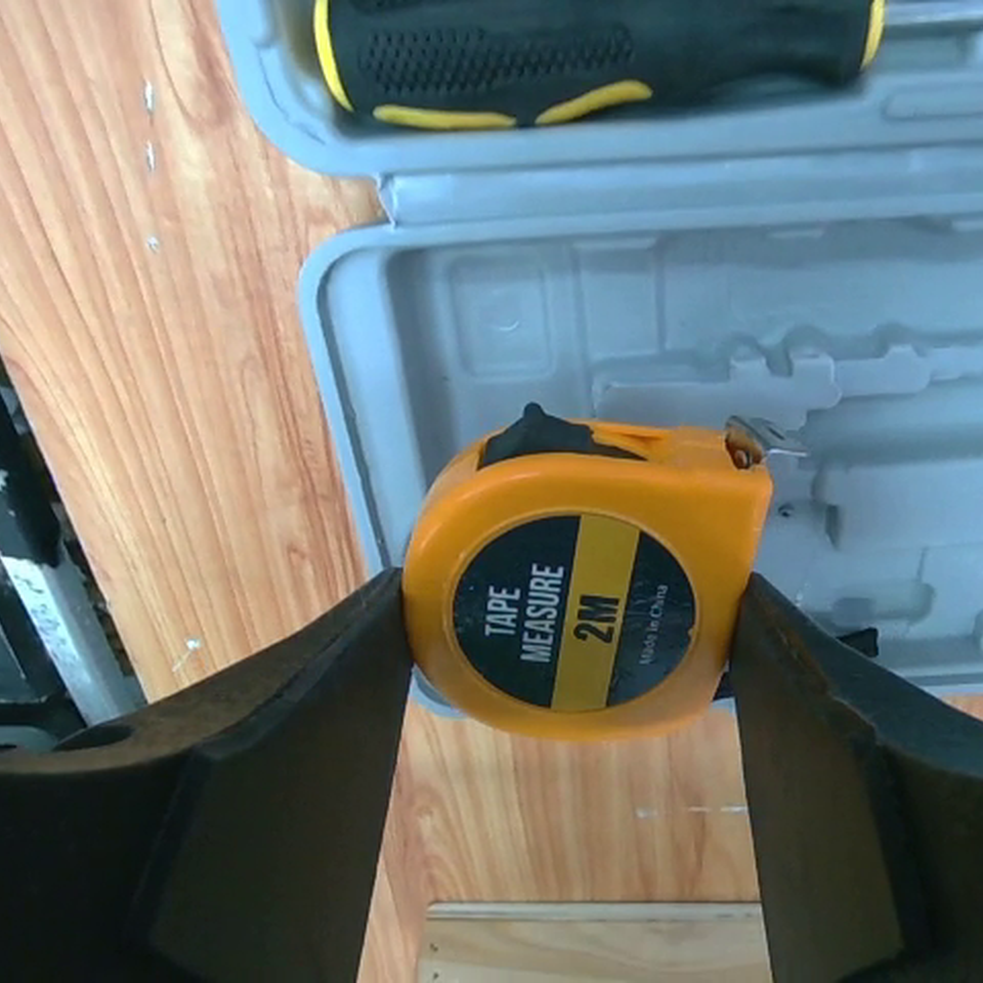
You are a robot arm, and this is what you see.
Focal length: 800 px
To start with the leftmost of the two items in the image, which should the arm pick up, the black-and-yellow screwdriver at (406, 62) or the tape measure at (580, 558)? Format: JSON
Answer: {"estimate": "the black-and-yellow screwdriver"}
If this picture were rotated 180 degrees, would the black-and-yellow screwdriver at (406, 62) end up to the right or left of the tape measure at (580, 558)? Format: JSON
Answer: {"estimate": "right"}
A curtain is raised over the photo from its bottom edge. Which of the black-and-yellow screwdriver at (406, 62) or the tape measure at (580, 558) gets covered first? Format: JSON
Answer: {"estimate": "the tape measure"}
